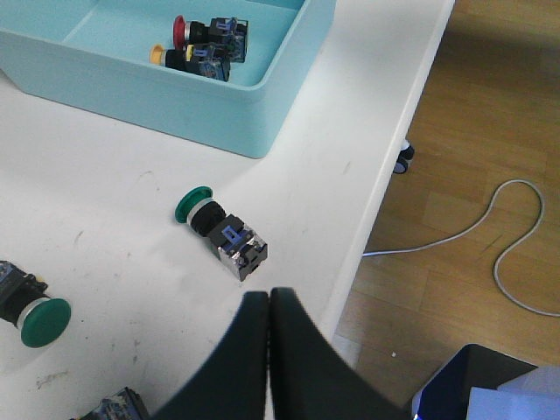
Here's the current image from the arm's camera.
Is the camera closer to the surface at x=220, y=331 than to the surface at x=95, y=96?
Answer: Yes.
What distance is the surface at x=41, y=388 from the camera at in mm?
Answer: It's roughly 304 mm from the lens.
how far is it the surface at x=220, y=331 to the surface at x=95, y=96
[mm]
Answer: Just about 250 mm.
